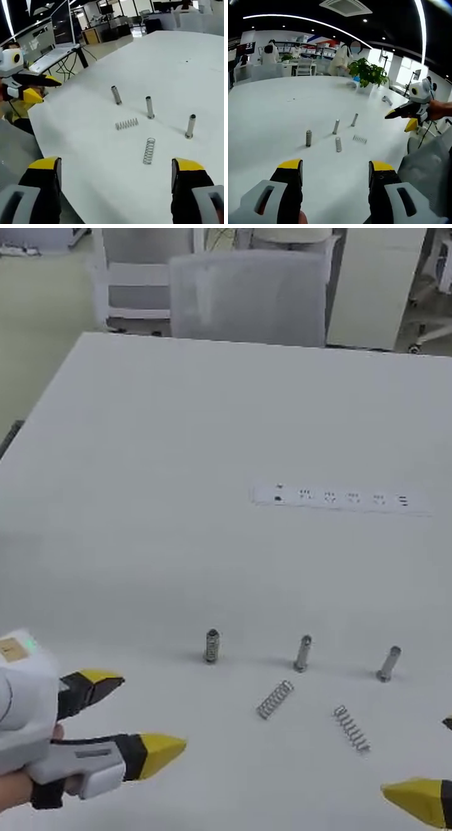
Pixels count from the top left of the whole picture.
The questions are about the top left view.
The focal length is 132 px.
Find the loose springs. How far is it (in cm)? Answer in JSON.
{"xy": [126, 123], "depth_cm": 31.0}
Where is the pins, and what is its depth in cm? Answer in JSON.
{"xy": [149, 108], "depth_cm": 28.0}
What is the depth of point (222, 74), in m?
0.332
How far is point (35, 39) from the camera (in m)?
4.622
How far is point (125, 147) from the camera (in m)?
0.260
